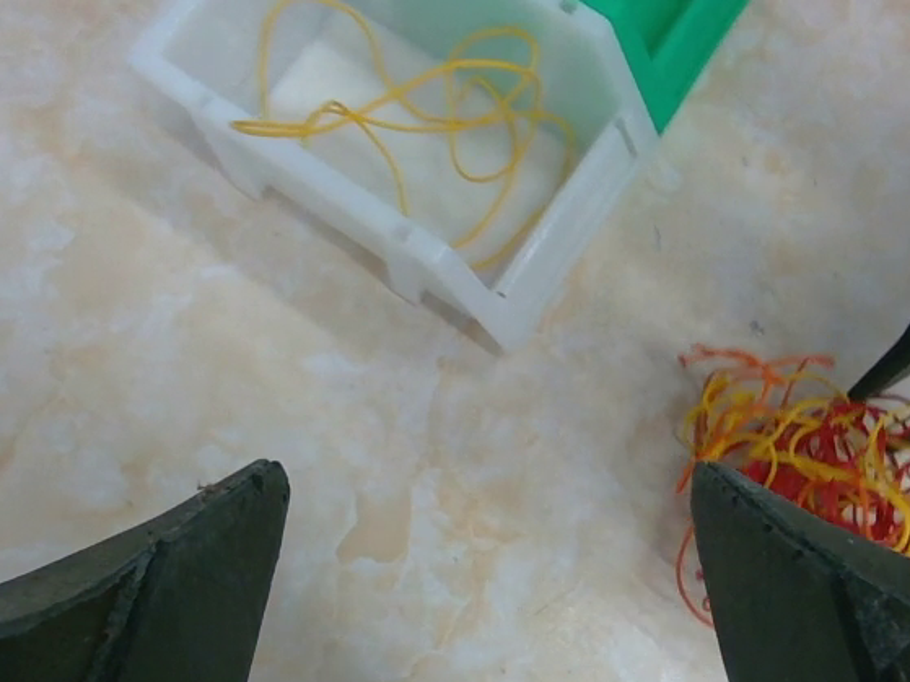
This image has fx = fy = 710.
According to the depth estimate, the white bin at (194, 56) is 27.2 cm from the camera.
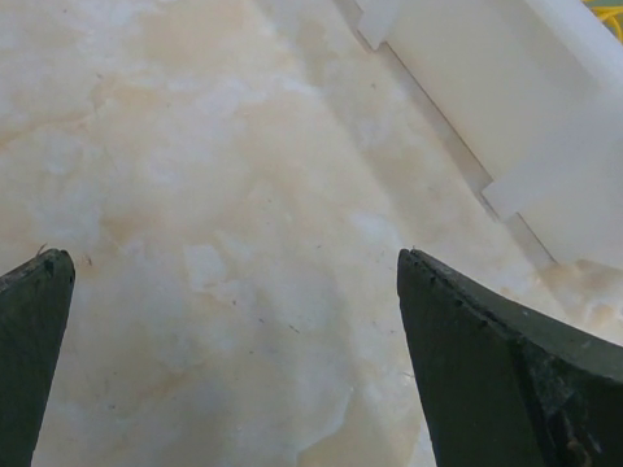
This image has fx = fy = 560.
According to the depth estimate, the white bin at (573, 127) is 17.0 cm from the camera.
